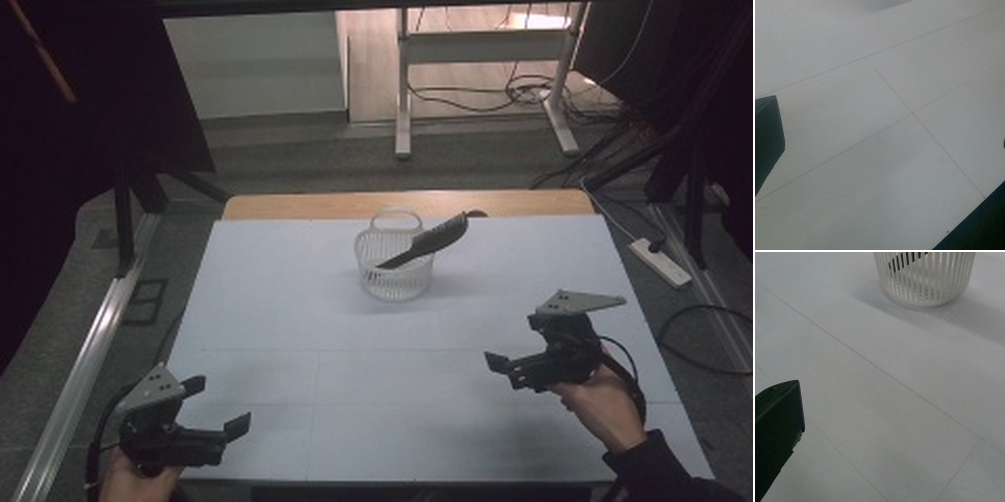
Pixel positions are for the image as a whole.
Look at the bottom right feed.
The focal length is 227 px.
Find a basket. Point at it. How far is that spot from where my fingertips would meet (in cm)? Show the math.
Where the fingertips would meet: pixel (911, 389), depth ≈ 11.2 cm
Basket: pixel (925, 280), depth ≈ 26.0 cm
Forward = object depth − fingertip depth = 26.0 − 11.2 = 14.8 cm
Right of the fingertips ≈ 2.8 cm
Down from the fingertips ≈ -11.7 cm
Total distance = √(forward² + right² + down²) = √(14.8² + 2.8² + (-11.7)²) = 19.1 cm
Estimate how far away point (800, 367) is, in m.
0.274
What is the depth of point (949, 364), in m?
0.248
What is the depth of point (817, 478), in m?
0.202
